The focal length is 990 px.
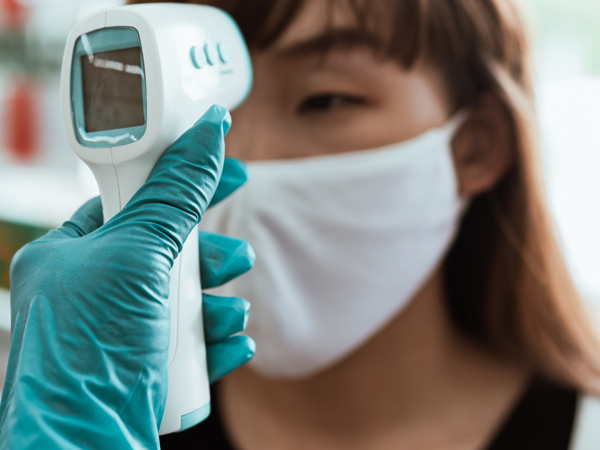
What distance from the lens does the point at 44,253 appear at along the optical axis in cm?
73

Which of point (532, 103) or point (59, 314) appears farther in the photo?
point (532, 103)

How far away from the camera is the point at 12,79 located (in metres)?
3.18

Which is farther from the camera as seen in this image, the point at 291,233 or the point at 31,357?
the point at 291,233

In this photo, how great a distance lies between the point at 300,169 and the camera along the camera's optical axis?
1.04 meters

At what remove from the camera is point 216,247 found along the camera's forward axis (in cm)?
83

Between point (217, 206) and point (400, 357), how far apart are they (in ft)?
1.02

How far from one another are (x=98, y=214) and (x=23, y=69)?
8.13 feet

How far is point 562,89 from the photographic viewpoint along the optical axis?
206 cm

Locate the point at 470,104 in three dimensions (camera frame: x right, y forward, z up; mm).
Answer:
(192, 1154, 138)

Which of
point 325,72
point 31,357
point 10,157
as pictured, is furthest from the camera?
point 10,157

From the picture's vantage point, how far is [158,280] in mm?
686

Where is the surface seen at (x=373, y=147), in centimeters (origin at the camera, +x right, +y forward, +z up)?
(8, 107, 8)

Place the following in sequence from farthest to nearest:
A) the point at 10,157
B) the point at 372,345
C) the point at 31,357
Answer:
the point at 10,157, the point at 372,345, the point at 31,357

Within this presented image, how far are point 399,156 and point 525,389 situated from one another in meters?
0.34

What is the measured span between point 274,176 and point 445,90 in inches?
9.0

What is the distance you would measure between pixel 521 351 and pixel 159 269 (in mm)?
682

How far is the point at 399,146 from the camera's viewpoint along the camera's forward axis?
1079 millimetres

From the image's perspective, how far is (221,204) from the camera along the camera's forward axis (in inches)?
41.5

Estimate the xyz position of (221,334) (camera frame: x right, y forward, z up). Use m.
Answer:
(-0.06, 0.81, -0.09)

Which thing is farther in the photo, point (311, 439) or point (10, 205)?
point (10, 205)

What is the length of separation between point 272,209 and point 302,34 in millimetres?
183

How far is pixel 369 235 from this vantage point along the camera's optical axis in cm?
109
